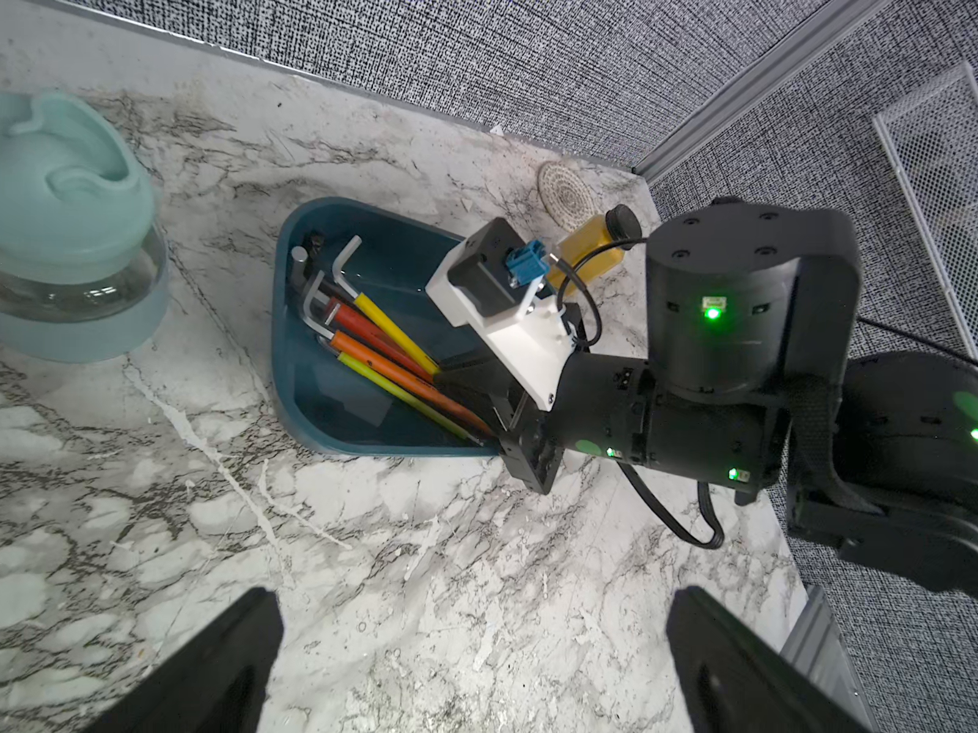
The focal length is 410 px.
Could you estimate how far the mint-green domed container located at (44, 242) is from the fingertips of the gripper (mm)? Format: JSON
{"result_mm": 187}
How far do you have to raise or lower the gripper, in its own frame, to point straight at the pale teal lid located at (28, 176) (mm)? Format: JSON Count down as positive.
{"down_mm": -81}
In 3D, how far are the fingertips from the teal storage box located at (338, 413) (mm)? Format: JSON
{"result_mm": 218}
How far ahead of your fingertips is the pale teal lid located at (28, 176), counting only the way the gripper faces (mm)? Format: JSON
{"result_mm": 98}
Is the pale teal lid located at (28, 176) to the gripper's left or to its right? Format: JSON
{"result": "left"}
